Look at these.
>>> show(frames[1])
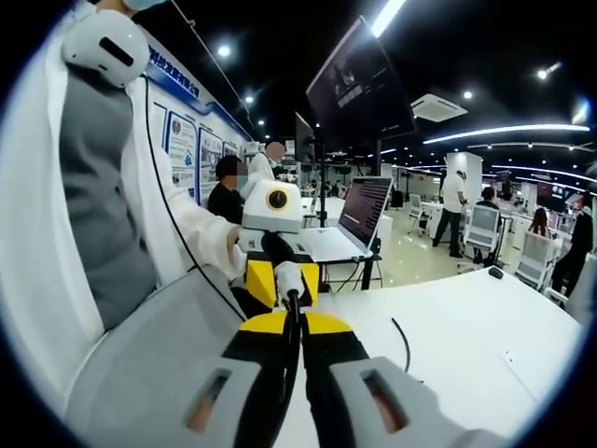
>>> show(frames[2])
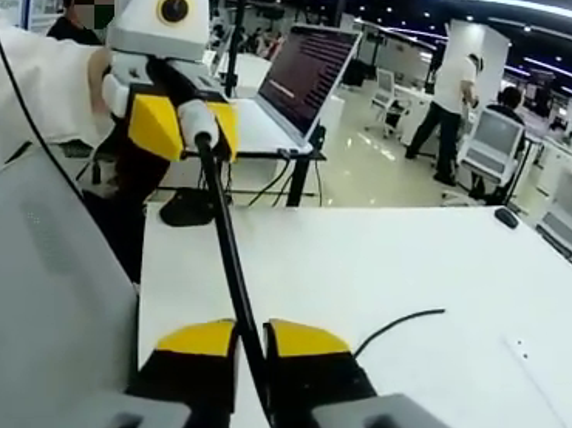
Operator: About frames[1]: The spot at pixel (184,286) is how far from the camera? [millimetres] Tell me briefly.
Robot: 257mm.
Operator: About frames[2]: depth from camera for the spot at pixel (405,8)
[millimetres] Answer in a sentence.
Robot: The spot at pixel (405,8) sits about 4648mm away.
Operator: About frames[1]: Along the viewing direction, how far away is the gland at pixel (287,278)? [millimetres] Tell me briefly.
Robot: Looks like 143mm.
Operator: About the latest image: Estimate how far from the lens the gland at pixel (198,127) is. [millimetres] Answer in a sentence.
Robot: Its depth is about 153mm.
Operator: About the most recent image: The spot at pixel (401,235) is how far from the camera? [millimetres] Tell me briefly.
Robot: Around 709mm.
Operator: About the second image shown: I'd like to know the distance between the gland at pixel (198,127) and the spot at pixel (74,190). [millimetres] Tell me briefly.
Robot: Looks like 252mm.
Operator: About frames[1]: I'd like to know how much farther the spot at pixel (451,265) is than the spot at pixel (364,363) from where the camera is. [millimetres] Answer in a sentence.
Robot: The spot at pixel (451,265) is 2243mm farther back.
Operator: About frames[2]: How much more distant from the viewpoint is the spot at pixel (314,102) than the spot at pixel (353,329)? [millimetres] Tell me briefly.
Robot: About 143mm further away.
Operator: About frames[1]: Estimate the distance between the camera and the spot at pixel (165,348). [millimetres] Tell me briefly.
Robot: About 169mm from the camera.
